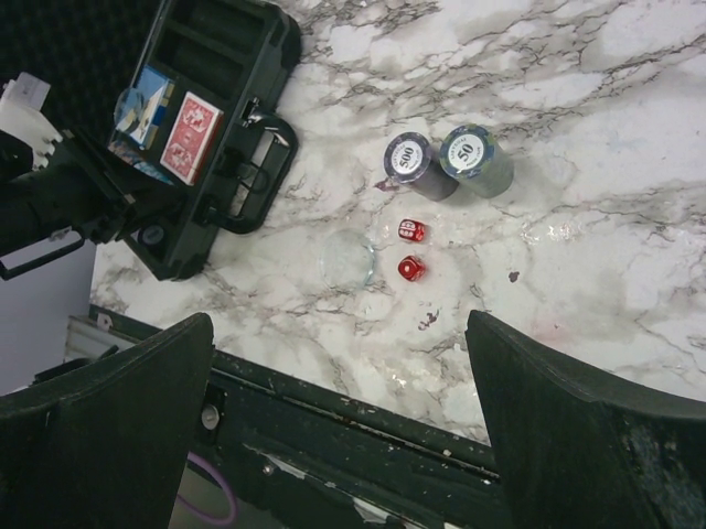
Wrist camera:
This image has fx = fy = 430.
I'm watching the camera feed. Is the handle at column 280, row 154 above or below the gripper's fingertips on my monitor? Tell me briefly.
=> The handle at column 280, row 154 appears above the gripper's fingertips in the image.
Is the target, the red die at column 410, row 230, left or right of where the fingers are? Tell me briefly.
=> From what I can see, right.
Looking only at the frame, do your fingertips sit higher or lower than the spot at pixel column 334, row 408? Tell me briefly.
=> In the frame, the fingertips appear higher than the spot at pixel column 334, row 408.
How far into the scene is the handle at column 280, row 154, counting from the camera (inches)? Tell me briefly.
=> Looks like 18.4 inches.
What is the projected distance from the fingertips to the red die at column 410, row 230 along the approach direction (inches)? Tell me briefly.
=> Still 7.4 inches.
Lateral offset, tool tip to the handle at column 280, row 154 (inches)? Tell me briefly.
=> Probably 2.9 inches to the left.
